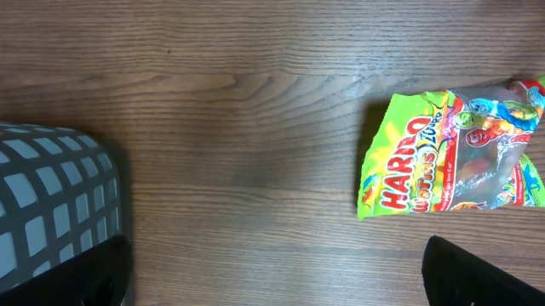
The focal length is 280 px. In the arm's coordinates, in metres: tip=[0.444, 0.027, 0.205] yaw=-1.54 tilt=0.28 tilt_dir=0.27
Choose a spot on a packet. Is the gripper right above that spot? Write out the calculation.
Packet: at (444, 156)
Where the gripper would land: (286, 149)
Error right in the picture: about 0.154 m
Error up in the picture: about 0.001 m
Picture right, in the arm's axes = (cos(yaw), sin(yaw)) = (cos(-1.54), sin(-1.54)) = (0.031, -1.000)
Picture up, in the arm's axes = (-sin(yaw), cos(yaw)) = (1.000, 0.031)
Move = error right * picture right + error up * picture up = 0.154 * (0.031, -1.000) + 0.001 * (1.000, 0.031) = (0.006, -0.154) m
Goal = tip + move = (0.444, 0.027) + (0.006, -0.154) = (0.450, -0.127) m
Distance to move = sqrt(0.006^2 + (-0.154)^2) = 0.154 m
Lined up (within 0.02 m)? 0.154 >= 0.02, so no
